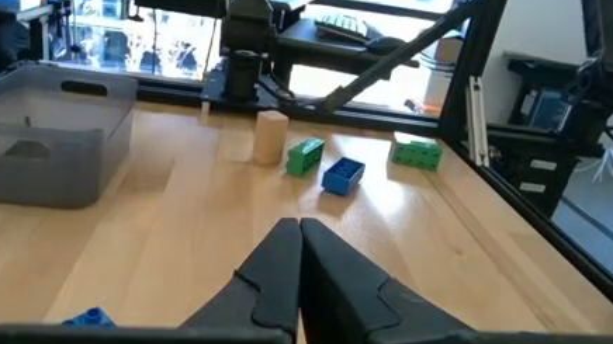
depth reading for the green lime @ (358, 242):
green lime not visible
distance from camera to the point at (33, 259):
0.368 m
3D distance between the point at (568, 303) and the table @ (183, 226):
0.372 m
